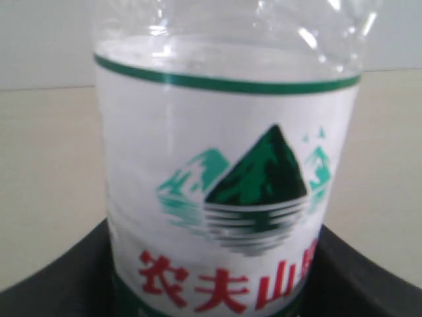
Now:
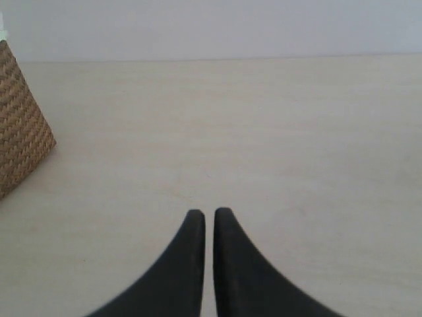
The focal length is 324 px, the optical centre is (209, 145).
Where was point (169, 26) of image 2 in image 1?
[17, 52]
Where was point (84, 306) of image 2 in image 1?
out of view
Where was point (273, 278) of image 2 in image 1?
on the gripper
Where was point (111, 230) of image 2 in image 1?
out of view
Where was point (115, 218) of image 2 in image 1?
out of view
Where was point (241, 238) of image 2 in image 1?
on the gripper
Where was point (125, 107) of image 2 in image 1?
out of view
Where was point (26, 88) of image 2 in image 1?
out of view
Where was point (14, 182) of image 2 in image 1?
out of view
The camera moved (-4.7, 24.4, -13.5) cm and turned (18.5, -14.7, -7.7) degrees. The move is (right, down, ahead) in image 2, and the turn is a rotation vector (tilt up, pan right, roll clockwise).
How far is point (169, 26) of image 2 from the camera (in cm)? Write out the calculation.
Match in image 1: (17, 52)
Lens distortion: small
Corrected for the turn = (17, 52) rotated by (-18.5, 14.7, 7.7) degrees = (128, 147)
Parallax in y = 147 - 26 = 121 px
Pixels from centre = 147 - 145 = 2 px
Depth = (focal length * move down - pixels from centre * move ahead) / parallax = (324 * 24.4 - 2 * (-13.5)) / 121 = (7905.6 - (-27)) / 121 = 7932.6 / 121 = 65.6 cm
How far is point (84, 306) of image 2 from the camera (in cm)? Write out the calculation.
Match in image 1: out of view, so can't triangulate
Depth by eye ≈ 28.5 cm
